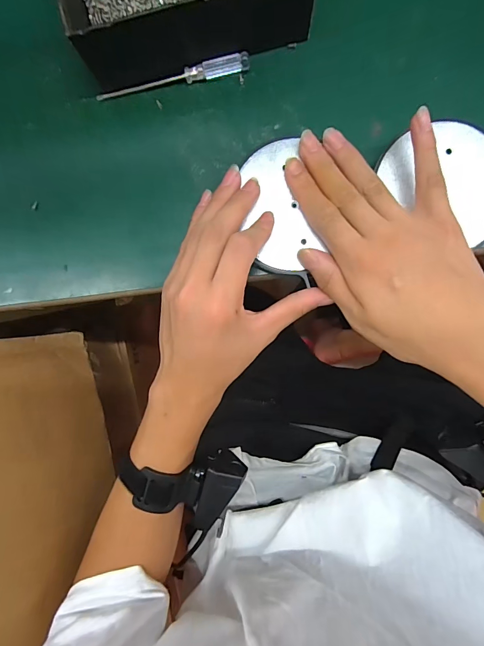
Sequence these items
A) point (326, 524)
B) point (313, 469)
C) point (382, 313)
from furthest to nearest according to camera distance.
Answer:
point (313, 469)
point (326, 524)
point (382, 313)

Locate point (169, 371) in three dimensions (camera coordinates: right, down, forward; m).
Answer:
(-0.055, 0.037, 0.267)

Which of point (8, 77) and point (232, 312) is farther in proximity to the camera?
point (8, 77)

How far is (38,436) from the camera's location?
31.6 cm

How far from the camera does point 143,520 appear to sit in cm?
28.4

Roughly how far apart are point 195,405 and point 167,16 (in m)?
0.265

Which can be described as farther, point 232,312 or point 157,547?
point 157,547

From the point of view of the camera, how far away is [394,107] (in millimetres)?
268

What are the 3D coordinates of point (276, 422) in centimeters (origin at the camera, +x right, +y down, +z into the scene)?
(4.5, 12.8, 44.4)

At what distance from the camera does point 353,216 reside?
0.244 m

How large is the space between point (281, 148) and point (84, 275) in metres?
0.181

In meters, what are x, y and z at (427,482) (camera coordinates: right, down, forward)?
(0.212, 0.182, 0.389)

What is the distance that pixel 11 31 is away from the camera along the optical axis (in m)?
0.299

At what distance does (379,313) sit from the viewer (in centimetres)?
23.3

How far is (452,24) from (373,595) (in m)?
0.433

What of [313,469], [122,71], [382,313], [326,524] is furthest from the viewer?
[313,469]

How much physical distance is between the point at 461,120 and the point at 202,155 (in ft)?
0.629

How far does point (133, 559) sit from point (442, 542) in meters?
0.250

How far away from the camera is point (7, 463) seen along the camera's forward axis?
291 mm

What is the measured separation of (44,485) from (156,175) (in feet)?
0.936

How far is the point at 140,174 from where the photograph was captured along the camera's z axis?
284 mm

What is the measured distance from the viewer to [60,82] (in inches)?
11.31

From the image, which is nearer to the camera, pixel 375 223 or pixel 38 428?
pixel 375 223
